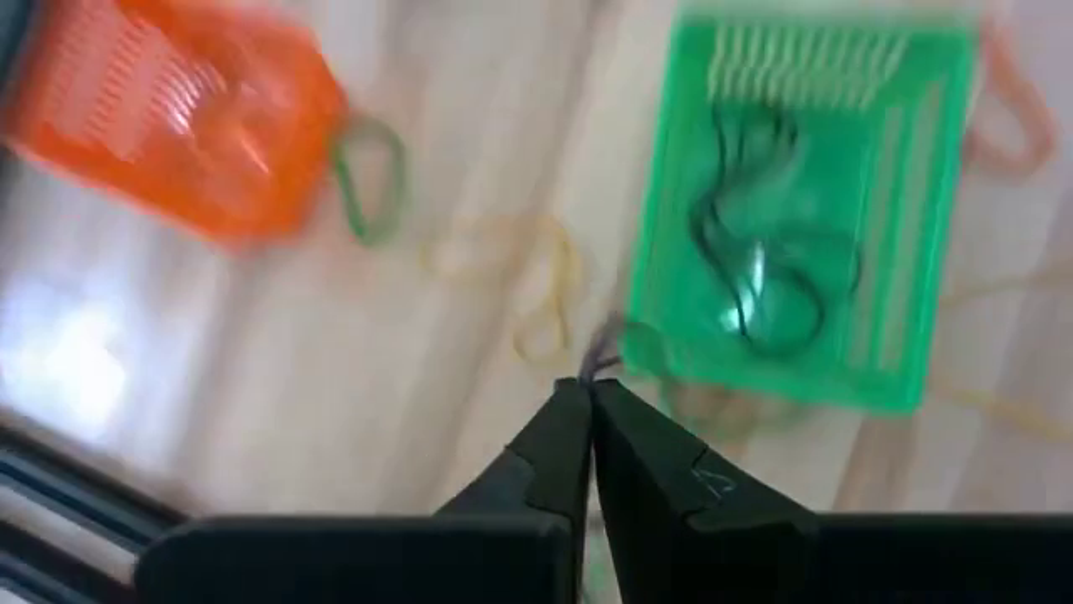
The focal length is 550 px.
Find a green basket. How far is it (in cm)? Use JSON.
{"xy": [865, 76], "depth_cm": 23.3}
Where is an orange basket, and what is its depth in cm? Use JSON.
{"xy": [180, 99], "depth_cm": 32.9}
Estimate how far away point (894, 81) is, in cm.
22.9
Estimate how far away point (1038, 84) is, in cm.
24.7
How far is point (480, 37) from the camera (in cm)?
29.8
